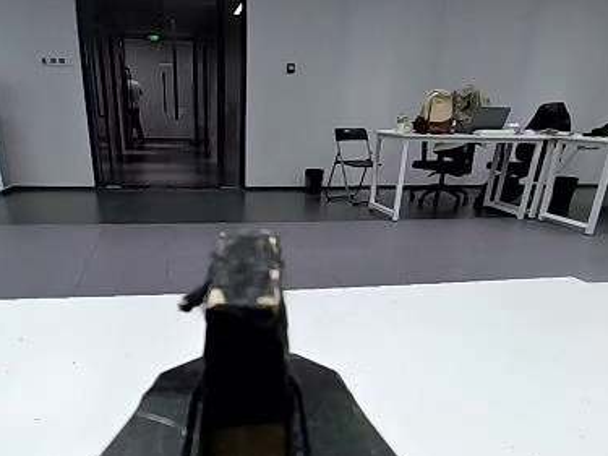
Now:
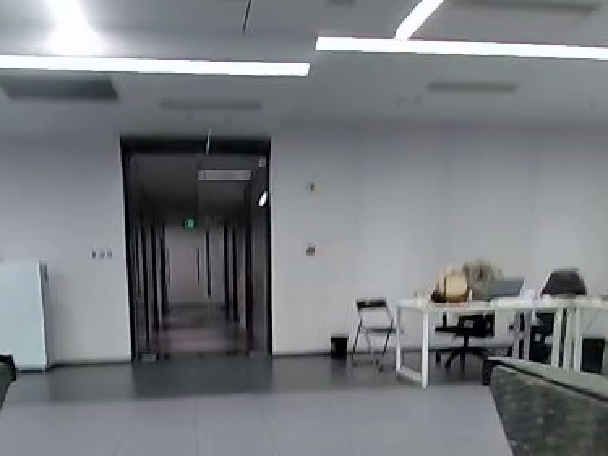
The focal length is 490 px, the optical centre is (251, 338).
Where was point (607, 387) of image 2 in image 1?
on the gripper
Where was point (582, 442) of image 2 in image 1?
on the gripper
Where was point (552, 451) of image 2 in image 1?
on the gripper
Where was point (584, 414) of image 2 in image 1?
on the gripper
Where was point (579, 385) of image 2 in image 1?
on the gripper
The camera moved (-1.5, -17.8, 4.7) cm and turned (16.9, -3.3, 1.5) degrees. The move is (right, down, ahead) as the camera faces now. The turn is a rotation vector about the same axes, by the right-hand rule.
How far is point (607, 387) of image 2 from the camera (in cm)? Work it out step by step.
Same point in image 1: it moves with the camera, so can't triangulate
Depth ~ 7.5 cm
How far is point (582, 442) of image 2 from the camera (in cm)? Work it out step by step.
Same point in image 1: it moves with the camera, so can't triangulate
Depth ~ 7.5 cm
